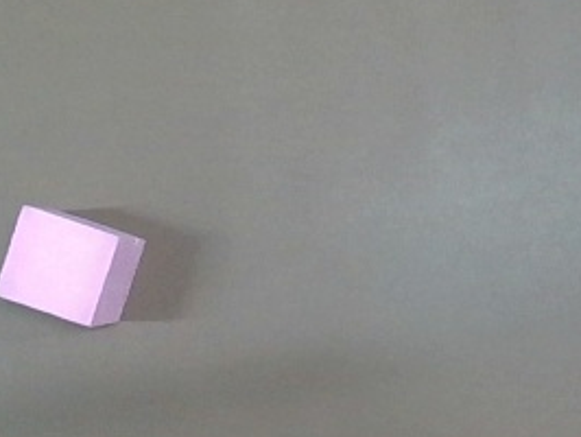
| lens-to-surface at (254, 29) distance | 23.5 inches |
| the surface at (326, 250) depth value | 22.8 inches |
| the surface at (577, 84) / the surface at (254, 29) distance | 8.7 inches |
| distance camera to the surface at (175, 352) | 23.2 inches |
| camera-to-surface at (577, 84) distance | 22.3 inches |
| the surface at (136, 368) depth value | 23.3 inches |
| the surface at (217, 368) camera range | 23.0 inches |
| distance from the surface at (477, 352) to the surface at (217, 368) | 7.0 inches |
